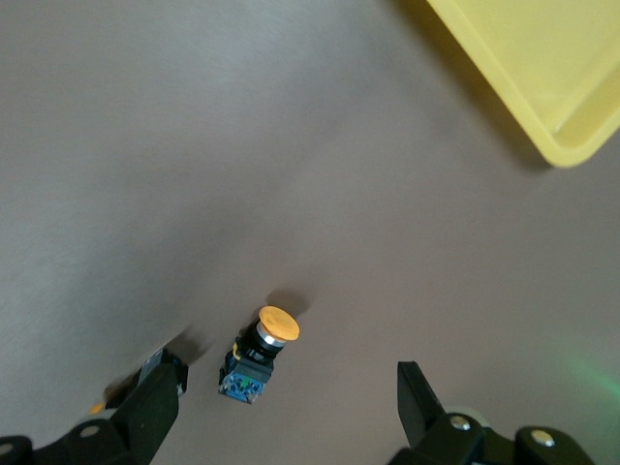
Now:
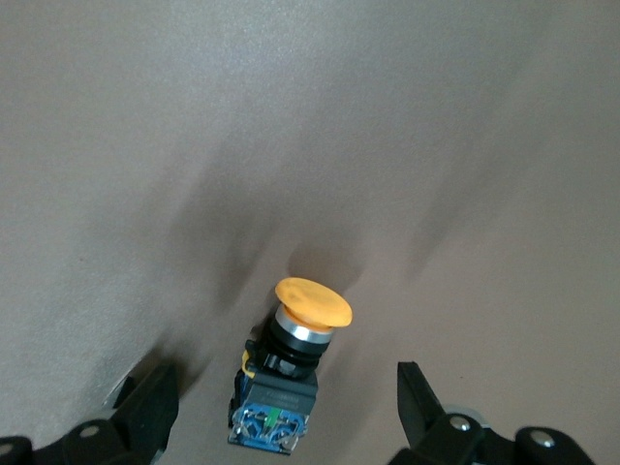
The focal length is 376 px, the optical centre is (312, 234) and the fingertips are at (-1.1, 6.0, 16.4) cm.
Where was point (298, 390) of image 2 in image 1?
[262, 370]
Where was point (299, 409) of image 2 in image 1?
[261, 380]
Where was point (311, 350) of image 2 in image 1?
[273, 349]
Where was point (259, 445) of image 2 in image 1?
[235, 396]
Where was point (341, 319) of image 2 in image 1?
[292, 336]
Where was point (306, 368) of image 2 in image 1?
[268, 358]
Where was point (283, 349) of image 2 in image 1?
[258, 346]
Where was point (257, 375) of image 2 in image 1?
[241, 358]
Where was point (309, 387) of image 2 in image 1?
[268, 368]
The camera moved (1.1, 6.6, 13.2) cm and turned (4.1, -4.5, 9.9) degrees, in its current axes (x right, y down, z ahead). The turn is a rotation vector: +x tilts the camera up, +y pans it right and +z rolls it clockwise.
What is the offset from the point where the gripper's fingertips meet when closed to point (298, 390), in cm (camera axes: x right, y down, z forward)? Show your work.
Same point in image 1: (262, 370)
Lens distortion: small
Corrected for the turn = (262, 370) rotated by (-4.1, 4.5, -9.9) degrees = (318, 405)
Disparity in x = 318 − 298 = 20 px
Pixels from centre = 318 − 312 = 6 px
Depth = (focal length × move right − pixels from centre × move ahead) / disparity = (376 × 1.1 − 6 × 13.2) / 20 = (413.6 − 79.2) / 20 = 334.4 / 20 = 16.7 cm
Right of the camera = (x − centre x) × depth / focal length = (298 − 312) × 16.7 / 376 = -0.6 cm
Down from the camera = (y − centre y) × depth / focal length = (390 − 234) × 16.7 / 376 = 6.9 cm
From the fingertips = (right, down, depth) − fingertips = (-0.6, 6.9, 16.7) − (-1.1, 6.0, 16.4) = (0.5, 0.9, 0.3) cm
Between the fingers? maybe
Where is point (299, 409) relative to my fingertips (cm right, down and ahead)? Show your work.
Same point in image 1: (261, 380)
Lens distortion: small
Corrected for the turn = (261, 380) rotated by (-4.1, 4.5, -9.9) degrees = (318, 415)
Disparity in x = 318 − 299 = 19 px
Pixels from centre = 318 − 312 = 6 px
Depth = (focal length × move right − pixels from centre × move ahead) / disparity = (376 × 1.1 − 6 × 13.2) / 19 = (413.6 − 79.2) / 19 = 334.4 / 19 = 17.6 cm
Right of the camera = (x − centre x) × depth / focal length = (299 − 312) × 17.6 / 376 = -0.6 cm
Down from the camera = (y − centre y) × depth / focal length = (409 − 234) × 17.6 / 376 = 8.2 cm
From the fingertips = (right, down, depth) − fingertips = (-0.6, 8.2, 17.6) − (-1.1, 6.0, 16.4) = (0.5, 2.2, 1.2) cm
Between the fingers? no
